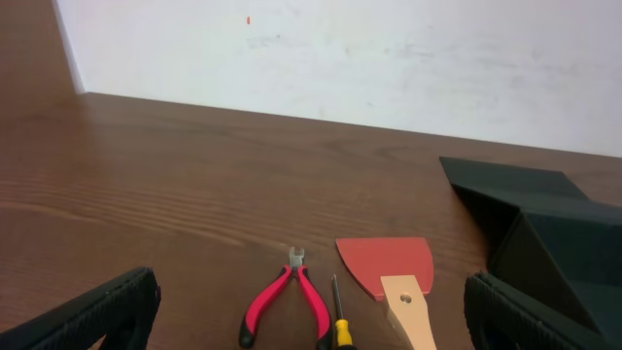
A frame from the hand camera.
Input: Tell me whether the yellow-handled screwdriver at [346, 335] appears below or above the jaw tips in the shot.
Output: below
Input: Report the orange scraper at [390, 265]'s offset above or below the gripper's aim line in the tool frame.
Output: down: 14 cm
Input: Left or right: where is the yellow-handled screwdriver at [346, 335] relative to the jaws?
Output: right
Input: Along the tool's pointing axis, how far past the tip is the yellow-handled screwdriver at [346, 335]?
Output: 9 cm
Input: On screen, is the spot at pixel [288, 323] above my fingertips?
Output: no
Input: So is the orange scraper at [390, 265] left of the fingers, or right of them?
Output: right
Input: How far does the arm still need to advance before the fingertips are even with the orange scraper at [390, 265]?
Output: 17 cm
